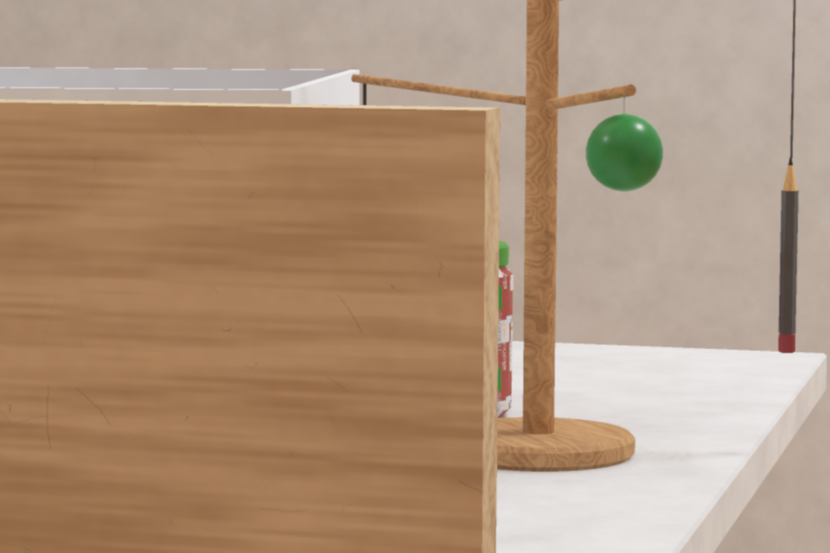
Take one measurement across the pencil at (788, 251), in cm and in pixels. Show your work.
Real span ≈ 11.6 cm
Endpoints: (786, 353), (790, 157)
Apparent span = √((790 - 786)² + (353 - 157)²) = 196 px
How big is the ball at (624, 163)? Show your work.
Real span ≈ 4.2 cm
Endpoints: (624, 114), (624, 191)
Apparent span = 191 - 114 = 77 px
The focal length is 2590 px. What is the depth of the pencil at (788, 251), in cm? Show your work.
Distance = focal length × real span / apparent span = 2590 × 11.6 / 196 = 153.3 cm
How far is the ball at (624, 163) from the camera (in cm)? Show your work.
Distance = focal length × real span / apparent span = 2590 × 4.2 / 77 = 141.3 cm
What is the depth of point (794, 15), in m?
1.526
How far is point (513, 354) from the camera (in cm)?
196.6
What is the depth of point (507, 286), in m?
1.658
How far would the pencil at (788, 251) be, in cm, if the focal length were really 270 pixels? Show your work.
Distance = focal length × real span / apparent span = 270 × 11.6 / 196 = 16.0 cm
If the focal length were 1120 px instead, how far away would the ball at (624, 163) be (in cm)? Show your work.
Distance = focal length × real span / apparent span = 1120 × 4.2 / 77 = 61.1 cm
